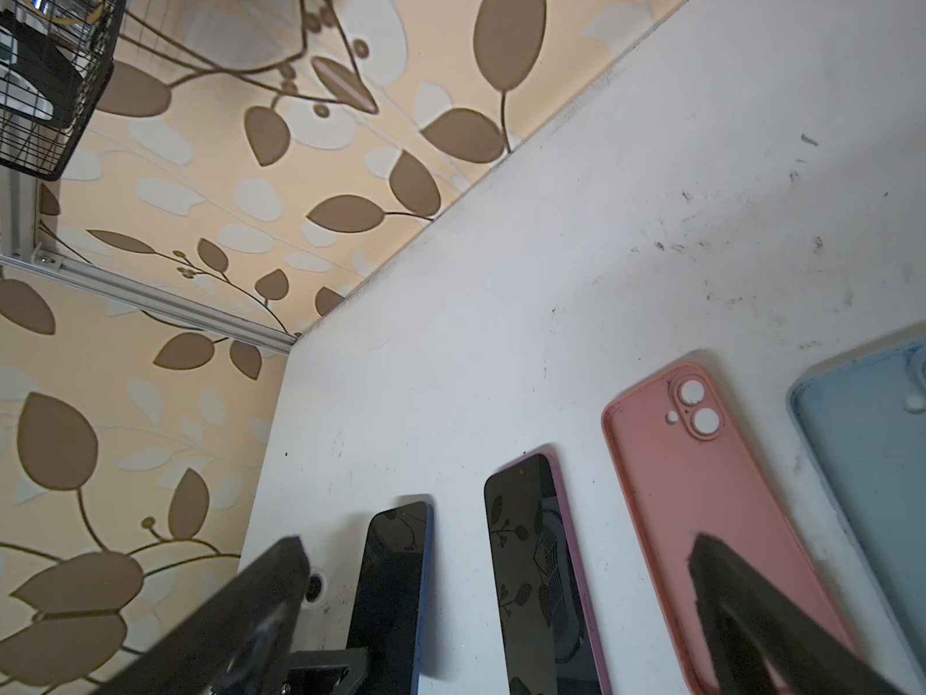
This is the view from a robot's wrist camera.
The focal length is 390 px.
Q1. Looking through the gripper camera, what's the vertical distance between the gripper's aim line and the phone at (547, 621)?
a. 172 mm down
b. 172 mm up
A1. a

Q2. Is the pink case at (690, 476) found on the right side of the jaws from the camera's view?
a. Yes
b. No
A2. a

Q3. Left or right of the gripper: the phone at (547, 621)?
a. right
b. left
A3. a

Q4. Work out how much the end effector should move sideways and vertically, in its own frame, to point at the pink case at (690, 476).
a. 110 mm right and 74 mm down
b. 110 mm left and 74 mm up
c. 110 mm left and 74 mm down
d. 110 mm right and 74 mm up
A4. a

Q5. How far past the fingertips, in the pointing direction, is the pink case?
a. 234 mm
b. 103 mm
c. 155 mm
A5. b

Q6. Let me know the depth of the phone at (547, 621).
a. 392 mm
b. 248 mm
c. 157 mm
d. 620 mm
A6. b

